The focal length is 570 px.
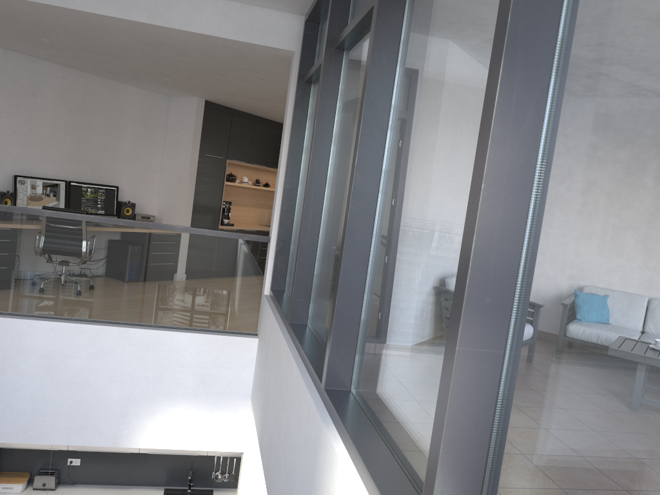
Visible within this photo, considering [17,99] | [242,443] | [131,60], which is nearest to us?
[242,443]

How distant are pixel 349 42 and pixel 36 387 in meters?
3.72

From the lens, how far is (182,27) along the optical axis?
15.2 ft

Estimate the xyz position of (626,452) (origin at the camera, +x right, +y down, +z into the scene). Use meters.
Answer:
(0.49, 0.34, 0.94)

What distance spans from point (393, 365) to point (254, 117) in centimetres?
788

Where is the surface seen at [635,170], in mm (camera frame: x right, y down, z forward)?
(535, -135, 1001)

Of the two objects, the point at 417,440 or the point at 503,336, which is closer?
the point at 503,336

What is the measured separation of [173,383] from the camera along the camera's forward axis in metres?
4.95

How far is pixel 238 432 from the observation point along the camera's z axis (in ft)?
16.8

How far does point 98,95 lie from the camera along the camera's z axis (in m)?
7.62

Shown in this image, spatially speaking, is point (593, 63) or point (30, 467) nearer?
point (593, 63)

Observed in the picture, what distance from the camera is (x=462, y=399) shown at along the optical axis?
1.34 metres

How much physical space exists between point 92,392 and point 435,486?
4.19m

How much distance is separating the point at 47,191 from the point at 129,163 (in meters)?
1.36

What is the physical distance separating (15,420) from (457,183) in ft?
14.9

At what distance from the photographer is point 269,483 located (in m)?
3.49

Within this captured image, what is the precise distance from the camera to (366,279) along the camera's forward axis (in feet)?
8.36

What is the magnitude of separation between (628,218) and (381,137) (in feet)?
5.18

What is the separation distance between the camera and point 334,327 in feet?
8.35

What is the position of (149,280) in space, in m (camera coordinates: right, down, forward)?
(-1.55, 0.28, 4.91)

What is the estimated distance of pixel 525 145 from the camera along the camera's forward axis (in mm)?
1298

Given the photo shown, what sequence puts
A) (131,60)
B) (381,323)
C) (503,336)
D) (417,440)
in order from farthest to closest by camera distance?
1. (131,60)
2. (381,323)
3. (417,440)
4. (503,336)

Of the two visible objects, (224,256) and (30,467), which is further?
(30,467)
